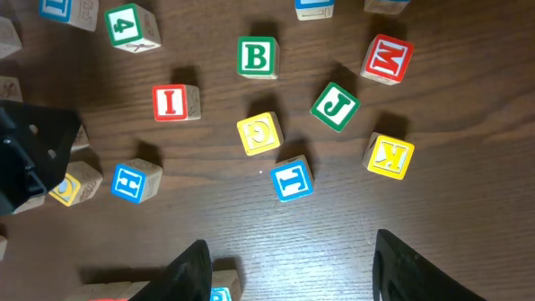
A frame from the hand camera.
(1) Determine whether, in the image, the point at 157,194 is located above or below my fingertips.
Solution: Above.
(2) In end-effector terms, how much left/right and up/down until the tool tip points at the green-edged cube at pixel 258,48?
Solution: 0.022 metres left, 0.051 metres up.
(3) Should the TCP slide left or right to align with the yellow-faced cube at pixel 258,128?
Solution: Left.
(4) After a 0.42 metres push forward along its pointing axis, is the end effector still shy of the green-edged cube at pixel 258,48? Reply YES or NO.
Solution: NO.
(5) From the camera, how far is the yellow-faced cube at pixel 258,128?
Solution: 0.244 metres.
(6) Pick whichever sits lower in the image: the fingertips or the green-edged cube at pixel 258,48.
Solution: The fingertips.
